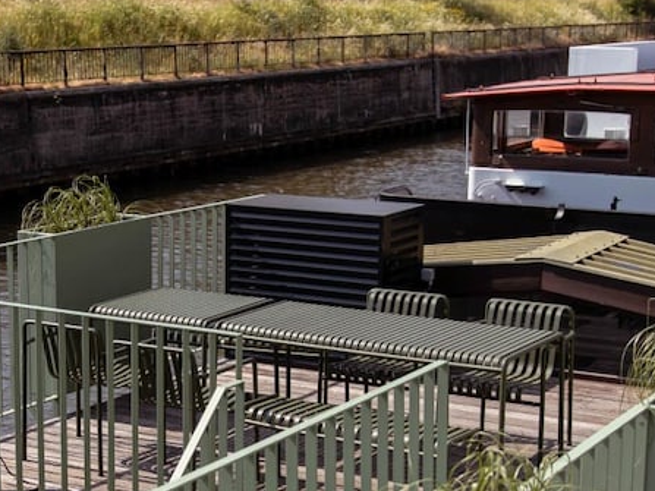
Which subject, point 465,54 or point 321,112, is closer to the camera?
point 321,112

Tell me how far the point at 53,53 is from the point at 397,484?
94.9 feet

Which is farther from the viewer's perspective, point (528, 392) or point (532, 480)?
point (528, 392)

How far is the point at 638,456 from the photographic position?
594cm

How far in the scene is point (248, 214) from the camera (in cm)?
1110

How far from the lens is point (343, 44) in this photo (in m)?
45.3

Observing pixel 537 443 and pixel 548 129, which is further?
pixel 548 129

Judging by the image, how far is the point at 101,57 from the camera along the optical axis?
35.3 metres

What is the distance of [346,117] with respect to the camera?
44.0 metres

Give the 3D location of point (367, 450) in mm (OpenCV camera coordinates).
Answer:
(132, 687, 5177)

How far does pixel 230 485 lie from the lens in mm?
4760

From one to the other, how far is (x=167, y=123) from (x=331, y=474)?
103 feet

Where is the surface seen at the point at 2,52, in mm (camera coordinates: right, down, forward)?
(-6982, -4180, 32828)

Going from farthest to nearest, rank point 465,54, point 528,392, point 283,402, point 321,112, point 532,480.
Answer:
1. point 465,54
2. point 321,112
3. point 528,392
4. point 283,402
5. point 532,480

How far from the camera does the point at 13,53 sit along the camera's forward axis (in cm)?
3202

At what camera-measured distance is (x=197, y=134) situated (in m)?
37.0

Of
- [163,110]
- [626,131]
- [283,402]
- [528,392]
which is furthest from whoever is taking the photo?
[163,110]

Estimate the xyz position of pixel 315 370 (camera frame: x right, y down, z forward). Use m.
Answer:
(-0.08, 0.82, 10.16)

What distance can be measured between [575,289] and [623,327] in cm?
39

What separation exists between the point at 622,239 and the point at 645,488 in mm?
5524

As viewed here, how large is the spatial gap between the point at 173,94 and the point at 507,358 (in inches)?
1156

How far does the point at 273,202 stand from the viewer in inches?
438

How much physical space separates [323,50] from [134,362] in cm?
3771
